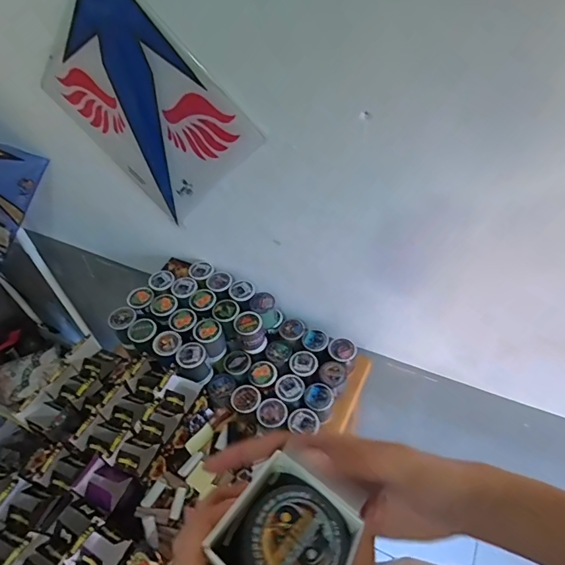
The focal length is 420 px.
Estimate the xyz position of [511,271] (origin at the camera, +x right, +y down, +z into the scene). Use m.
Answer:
(0.341, -0.016, 0.631)

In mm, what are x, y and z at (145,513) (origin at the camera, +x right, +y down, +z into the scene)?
(-232, 390, 716)

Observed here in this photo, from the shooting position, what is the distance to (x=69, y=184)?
101.3 centimetres

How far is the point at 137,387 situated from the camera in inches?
31.69

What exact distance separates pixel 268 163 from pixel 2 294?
1217 mm

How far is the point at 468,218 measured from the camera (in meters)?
0.60

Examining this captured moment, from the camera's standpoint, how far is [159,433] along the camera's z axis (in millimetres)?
752

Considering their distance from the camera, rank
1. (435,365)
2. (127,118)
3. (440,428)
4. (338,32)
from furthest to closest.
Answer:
1. (440,428)
2. (435,365)
3. (127,118)
4. (338,32)

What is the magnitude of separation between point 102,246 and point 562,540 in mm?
1132

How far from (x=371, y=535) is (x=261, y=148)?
55.8 centimetres

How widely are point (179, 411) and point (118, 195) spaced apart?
1.642 feet

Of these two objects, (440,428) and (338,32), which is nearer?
(338,32)

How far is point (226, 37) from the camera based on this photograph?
0.59m

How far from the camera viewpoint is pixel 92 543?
0.62m

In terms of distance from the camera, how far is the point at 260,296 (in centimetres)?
87.5

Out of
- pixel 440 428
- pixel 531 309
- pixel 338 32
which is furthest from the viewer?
pixel 440 428

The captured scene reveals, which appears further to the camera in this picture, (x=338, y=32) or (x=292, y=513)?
(x=338, y=32)

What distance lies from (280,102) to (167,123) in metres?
0.22

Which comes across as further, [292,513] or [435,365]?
[435,365]

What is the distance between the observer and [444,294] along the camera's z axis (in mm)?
712

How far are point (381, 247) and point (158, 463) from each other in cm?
53.4

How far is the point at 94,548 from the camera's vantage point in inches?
24.34

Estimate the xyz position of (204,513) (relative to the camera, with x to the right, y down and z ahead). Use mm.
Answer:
(-44, 130, 237)
